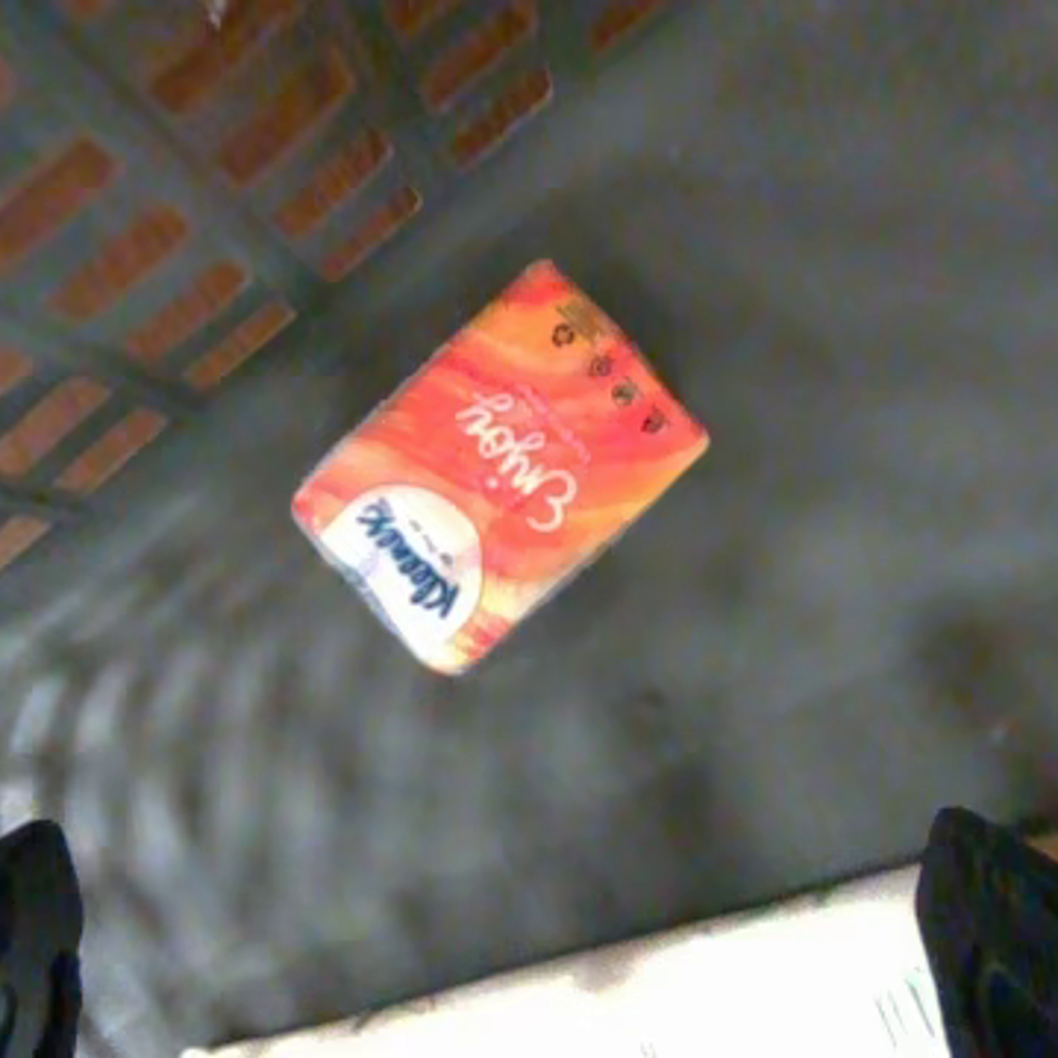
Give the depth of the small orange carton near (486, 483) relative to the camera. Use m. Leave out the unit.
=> 0.190
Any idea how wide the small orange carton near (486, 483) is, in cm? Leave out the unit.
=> 5.1
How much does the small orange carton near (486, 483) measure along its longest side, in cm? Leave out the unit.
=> 7.4
